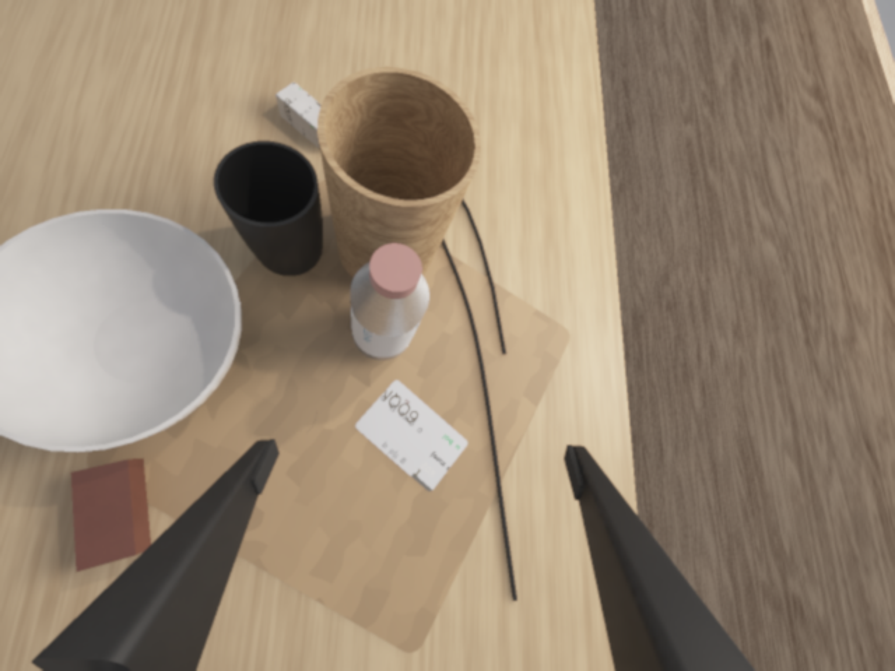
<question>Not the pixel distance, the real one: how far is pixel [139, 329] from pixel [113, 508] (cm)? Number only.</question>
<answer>13.4</answer>
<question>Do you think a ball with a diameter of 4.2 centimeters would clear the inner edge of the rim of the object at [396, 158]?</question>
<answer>yep</answer>
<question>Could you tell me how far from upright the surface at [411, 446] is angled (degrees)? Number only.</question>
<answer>90</answer>
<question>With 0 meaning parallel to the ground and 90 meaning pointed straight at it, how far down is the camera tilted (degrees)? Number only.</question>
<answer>71</answer>
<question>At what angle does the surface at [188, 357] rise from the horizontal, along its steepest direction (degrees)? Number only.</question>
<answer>7</answer>
